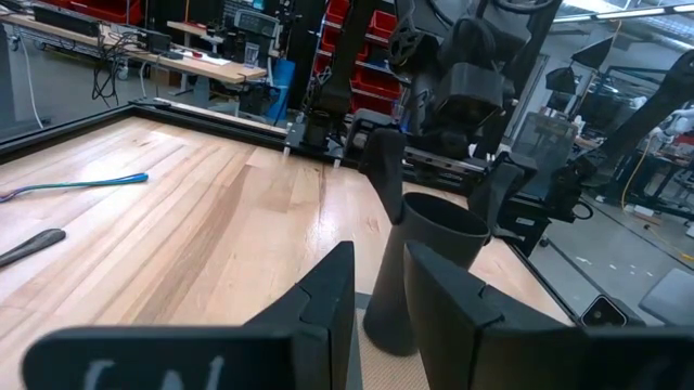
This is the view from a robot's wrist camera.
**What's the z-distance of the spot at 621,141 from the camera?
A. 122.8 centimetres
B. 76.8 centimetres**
B.

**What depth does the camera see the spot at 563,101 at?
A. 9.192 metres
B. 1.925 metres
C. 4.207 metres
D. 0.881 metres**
C.

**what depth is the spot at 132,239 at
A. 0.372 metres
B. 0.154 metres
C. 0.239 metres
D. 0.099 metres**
A.

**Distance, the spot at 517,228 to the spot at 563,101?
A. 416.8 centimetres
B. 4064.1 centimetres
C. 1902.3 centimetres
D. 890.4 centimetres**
A.

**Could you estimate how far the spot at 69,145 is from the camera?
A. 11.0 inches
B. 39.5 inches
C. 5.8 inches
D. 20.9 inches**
D.

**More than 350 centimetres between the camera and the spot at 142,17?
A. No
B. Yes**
B.

